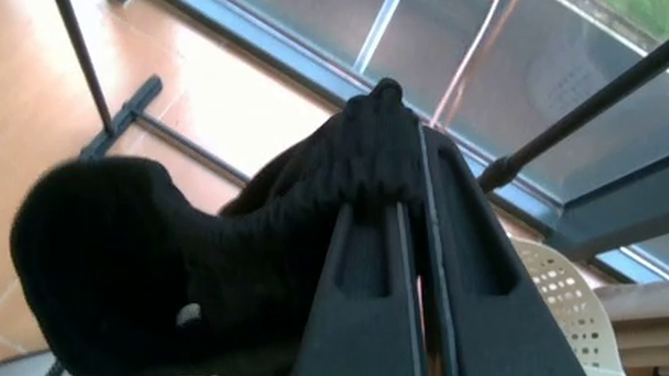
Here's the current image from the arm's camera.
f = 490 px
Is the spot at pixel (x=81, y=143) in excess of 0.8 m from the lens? yes
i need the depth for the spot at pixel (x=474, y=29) 1.11 m
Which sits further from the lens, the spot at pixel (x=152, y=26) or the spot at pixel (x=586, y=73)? the spot at pixel (x=152, y=26)
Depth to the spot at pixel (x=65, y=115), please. 1.31 m
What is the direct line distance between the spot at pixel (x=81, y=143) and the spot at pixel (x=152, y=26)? 0.41 m
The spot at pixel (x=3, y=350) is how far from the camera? 1.11 m
